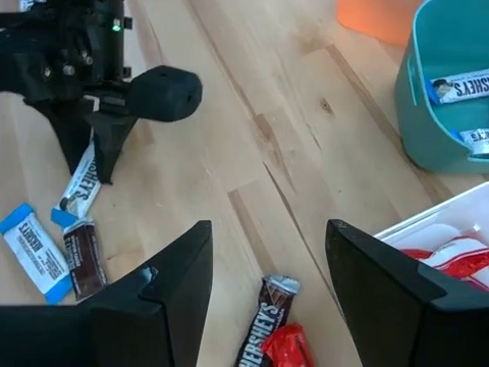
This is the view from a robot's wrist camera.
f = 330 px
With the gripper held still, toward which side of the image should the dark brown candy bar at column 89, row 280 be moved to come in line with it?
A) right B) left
A
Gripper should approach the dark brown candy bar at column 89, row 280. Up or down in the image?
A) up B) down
B
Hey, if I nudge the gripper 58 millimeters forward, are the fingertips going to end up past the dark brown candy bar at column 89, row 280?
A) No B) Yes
A
